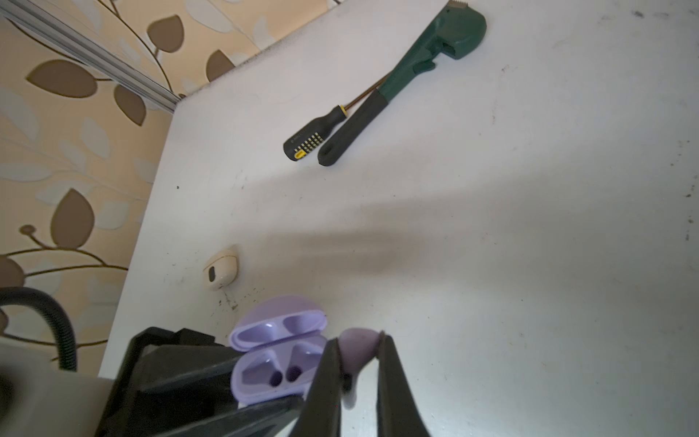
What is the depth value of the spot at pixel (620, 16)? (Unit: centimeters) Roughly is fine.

21 cm.

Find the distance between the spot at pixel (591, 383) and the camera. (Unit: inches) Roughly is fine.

6 in.

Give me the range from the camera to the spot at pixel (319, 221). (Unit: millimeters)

295 mm.

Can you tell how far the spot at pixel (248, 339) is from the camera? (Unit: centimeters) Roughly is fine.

12 cm.

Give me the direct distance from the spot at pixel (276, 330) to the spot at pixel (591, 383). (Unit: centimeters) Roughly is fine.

20 cm.

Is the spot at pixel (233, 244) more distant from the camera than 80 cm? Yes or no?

No.

